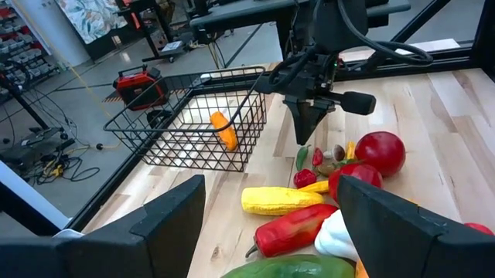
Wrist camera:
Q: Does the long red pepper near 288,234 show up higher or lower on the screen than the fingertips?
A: Lower.
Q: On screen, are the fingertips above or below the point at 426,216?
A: Above.
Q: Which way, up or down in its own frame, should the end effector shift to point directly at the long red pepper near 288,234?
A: Down.
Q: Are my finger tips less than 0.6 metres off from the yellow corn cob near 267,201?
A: Yes.
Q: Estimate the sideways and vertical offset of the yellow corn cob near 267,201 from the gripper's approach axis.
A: Right by 0.014 metres, down by 0.149 metres.
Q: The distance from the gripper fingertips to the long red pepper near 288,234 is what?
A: 0.232 metres.
